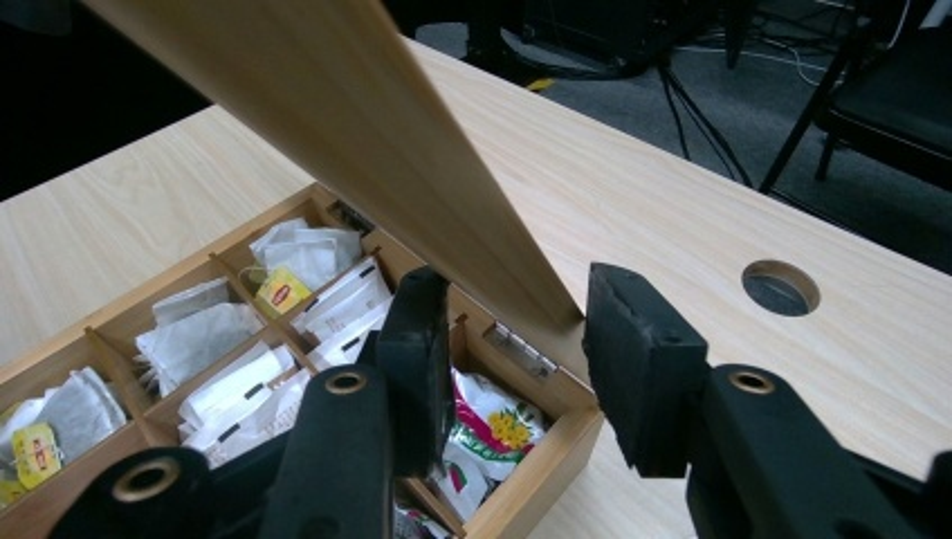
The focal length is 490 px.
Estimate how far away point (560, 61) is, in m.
1.726
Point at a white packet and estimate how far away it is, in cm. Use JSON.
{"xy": [207, 295], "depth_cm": 27.3}
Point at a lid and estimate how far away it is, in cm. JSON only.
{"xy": [301, 64], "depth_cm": 4.1}
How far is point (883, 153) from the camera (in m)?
0.820
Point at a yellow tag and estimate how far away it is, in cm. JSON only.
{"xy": [34, 441], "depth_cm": 22.3}
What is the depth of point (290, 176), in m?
0.444
